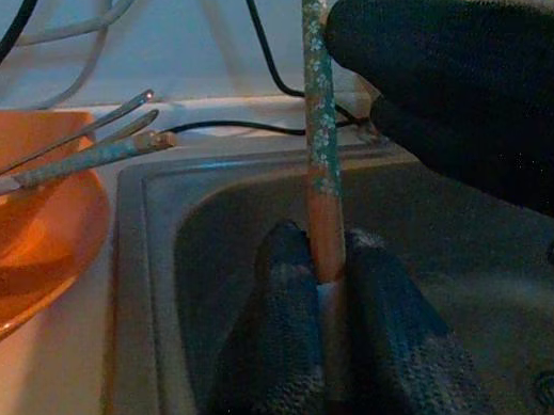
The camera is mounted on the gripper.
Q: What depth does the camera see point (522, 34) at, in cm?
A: 7.9
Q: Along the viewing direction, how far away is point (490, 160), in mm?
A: 110
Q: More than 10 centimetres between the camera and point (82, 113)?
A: yep
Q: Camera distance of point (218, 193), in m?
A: 0.347
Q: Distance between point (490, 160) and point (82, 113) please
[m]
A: 0.259
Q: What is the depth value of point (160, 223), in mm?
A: 298
